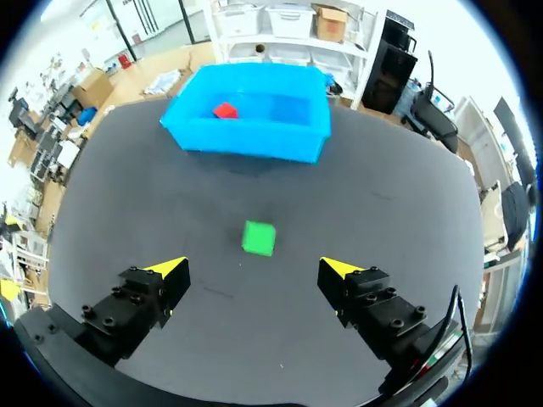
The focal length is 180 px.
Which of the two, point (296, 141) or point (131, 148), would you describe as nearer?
point (296, 141)

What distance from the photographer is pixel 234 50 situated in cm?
111.1

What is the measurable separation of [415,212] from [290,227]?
20.7cm

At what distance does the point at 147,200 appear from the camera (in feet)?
0.802

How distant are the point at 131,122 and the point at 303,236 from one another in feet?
1.476

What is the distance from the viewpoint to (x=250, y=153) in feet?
0.824

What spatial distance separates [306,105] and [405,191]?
8.93 inches

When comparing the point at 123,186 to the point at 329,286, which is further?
the point at 123,186

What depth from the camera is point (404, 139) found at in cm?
25.8

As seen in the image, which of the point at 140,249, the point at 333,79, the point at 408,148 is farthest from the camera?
the point at 333,79

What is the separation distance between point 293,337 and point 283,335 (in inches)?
0.47

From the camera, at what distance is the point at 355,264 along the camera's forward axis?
7.52 inches

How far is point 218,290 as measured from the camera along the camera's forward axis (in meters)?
0.192

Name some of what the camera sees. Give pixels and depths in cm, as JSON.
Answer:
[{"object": "blue box", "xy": [246, 140], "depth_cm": 22.5}]

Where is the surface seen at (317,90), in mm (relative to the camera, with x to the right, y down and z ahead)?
(84, -162, 224)

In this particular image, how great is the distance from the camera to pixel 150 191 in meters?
0.250

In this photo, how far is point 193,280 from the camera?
0.650ft

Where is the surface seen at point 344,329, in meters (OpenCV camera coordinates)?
(0.101, 0.161, 0.159)
